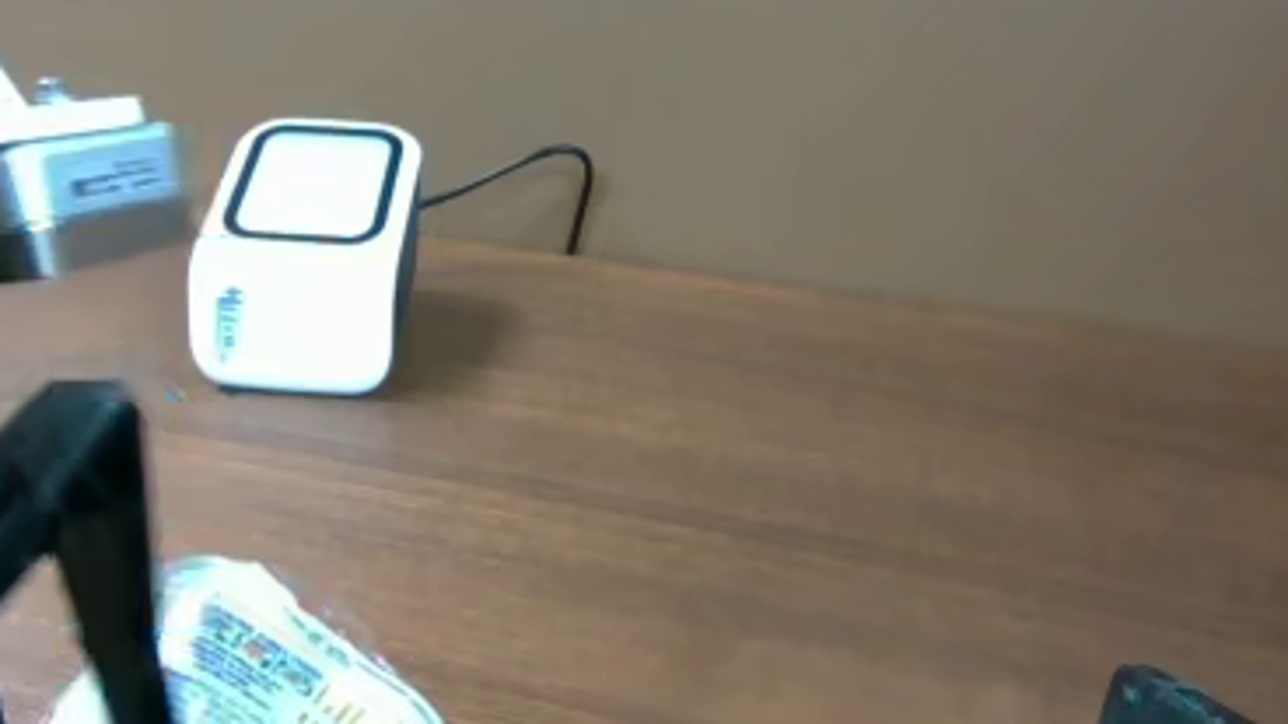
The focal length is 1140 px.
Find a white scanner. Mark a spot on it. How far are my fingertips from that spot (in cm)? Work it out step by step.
Where the fingertips would meet: at (543, 718), depth: about 9.5 cm
White scanner: at (302, 257), depth: about 48.5 cm
Ahead = object depth - fingertip depth = 48.5 - 9.5 = 39.0 cm
Right of the fingertips: about -10.3 cm
Down from the fingertips: about -5.4 cm
Distance = sqrt(ahead^2 + right^2 + down^2) = sqrt(39.0^2 + (-10.3)^2 + (-5.4)^2) = 40.7 cm
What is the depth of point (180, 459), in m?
0.448
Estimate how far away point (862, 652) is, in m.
0.370
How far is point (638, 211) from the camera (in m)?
0.634
